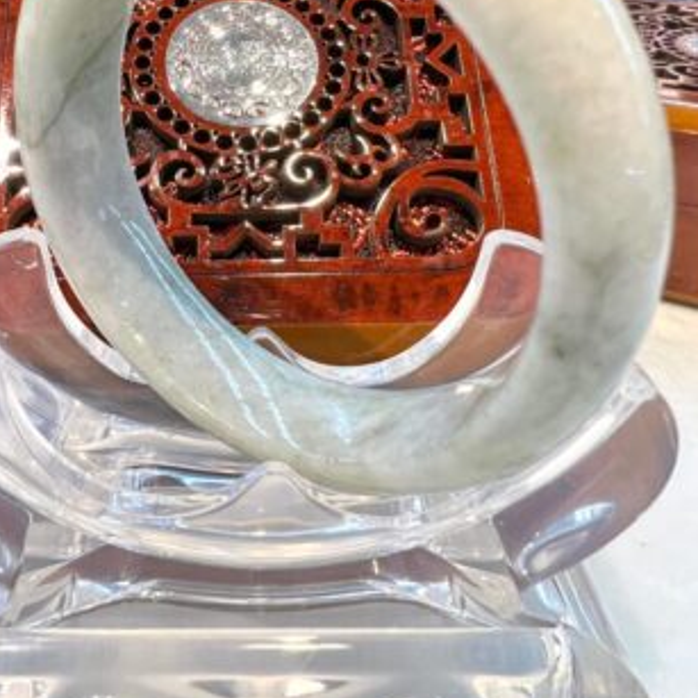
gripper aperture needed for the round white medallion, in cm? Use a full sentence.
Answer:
The width across the round white medallion works out to 2.4 cm.
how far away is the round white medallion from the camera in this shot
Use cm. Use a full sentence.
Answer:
From the lens, the round white medallion is about 23.8 cm away.
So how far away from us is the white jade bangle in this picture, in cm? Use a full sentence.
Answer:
Relative to the camera, the white jade bangle sits at a depth of 14.3 cm.
